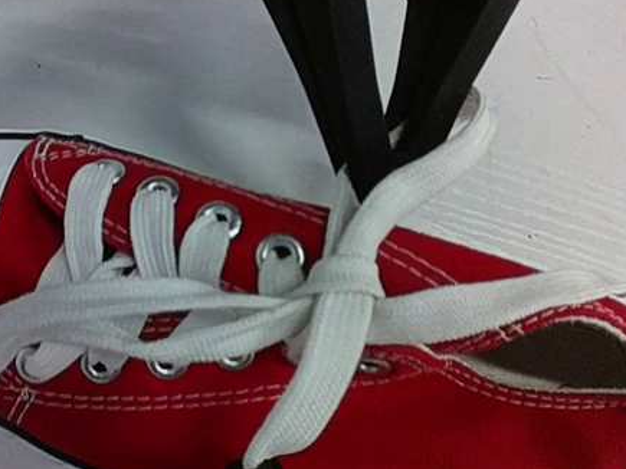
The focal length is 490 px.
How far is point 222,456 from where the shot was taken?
108mm

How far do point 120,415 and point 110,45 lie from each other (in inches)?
5.49

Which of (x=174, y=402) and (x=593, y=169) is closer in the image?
(x=174, y=402)

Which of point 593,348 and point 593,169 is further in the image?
point 593,169

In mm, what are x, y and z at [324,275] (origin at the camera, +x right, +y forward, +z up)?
(2, 92, -8)

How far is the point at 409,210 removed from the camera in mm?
105

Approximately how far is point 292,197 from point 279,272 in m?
0.068

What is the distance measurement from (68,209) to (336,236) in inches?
2.35

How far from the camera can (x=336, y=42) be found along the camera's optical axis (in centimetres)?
9.2

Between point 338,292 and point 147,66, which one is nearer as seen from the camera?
point 338,292

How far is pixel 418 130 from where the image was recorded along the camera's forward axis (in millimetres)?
111

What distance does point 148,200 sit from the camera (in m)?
0.101

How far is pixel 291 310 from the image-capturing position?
9.4 cm

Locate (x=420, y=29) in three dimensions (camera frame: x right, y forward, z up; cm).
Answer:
(2.9, 11.8, 5.3)

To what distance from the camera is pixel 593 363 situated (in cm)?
10.8

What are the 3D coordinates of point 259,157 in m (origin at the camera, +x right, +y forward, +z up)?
(-0.018, 0.166, 0.026)

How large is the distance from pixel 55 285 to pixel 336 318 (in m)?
0.067

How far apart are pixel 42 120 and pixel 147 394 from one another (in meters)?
0.112

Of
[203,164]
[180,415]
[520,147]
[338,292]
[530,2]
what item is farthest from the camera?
[530,2]

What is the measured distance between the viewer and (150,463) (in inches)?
4.17

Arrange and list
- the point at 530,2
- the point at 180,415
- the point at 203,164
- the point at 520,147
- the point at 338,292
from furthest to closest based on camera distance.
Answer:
the point at 530,2 > the point at 520,147 > the point at 203,164 > the point at 180,415 > the point at 338,292

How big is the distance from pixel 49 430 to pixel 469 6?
0.145m

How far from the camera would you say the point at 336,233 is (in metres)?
0.100
